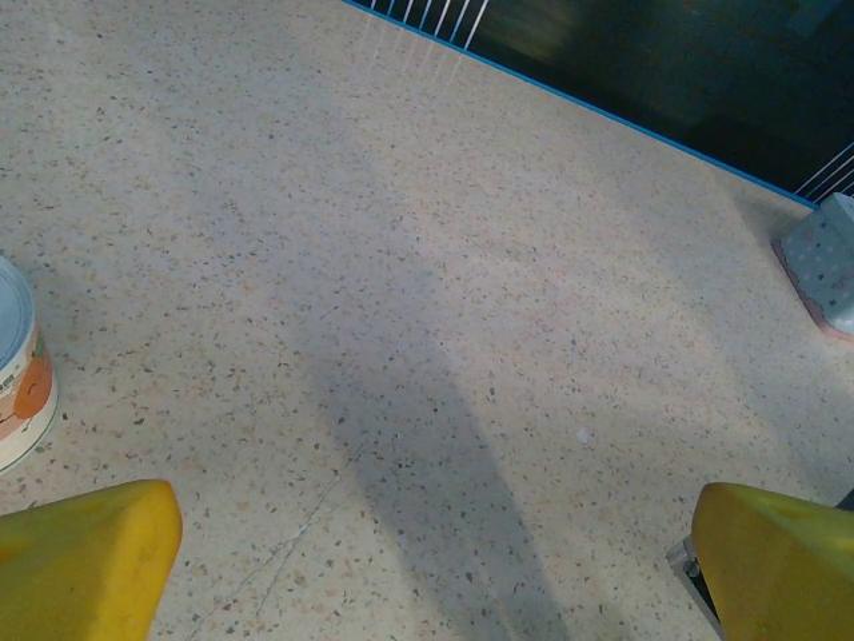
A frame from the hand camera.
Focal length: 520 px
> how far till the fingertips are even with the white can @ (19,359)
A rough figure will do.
8 cm forward.
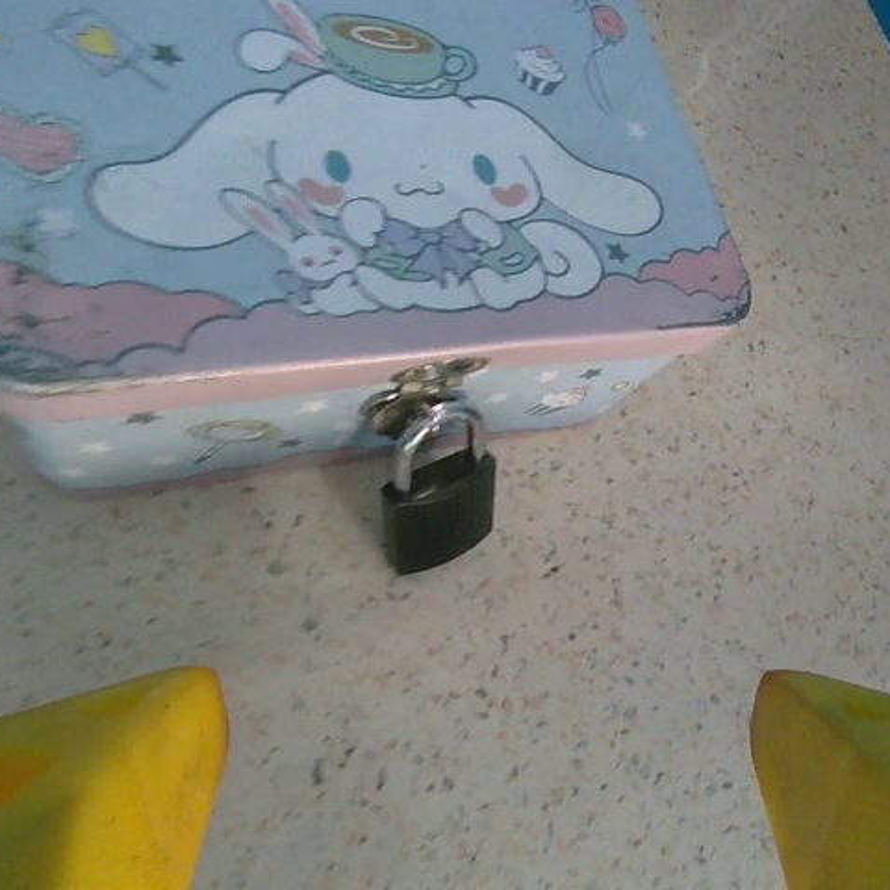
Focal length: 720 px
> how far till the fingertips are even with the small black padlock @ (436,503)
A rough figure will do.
9 cm forward.
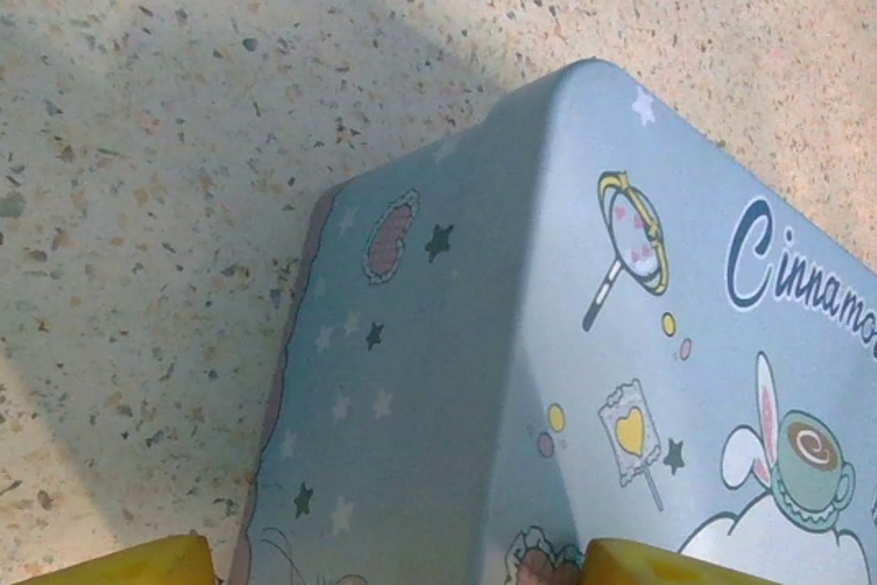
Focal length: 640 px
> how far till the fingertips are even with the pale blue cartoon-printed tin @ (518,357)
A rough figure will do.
1 cm forward.
